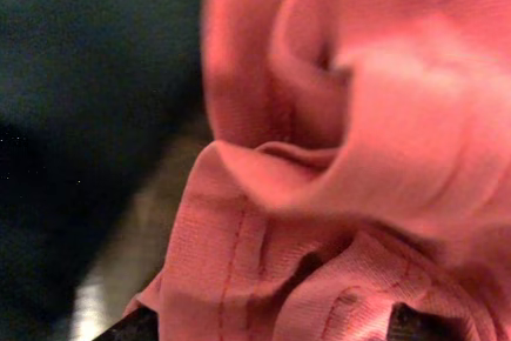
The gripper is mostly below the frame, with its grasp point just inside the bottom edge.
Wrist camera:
If I want the jaws centered on the red cloth at 419,174 vertically in the wrist view, how far up or down do I go in mm? Answer in a sentence.

Looking through the wrist camera, the vertical separation between the gripper's forward line and the red cloth at 419,174 is 41 mm up.

Exercise: find the lateral displacement from the fingertips to the red cloth at 419,174. Measure in mm. Answer in a sentence.

The horizontal offset in the image from the tool tip to the red cloth at 419,174 is 30 mm right.

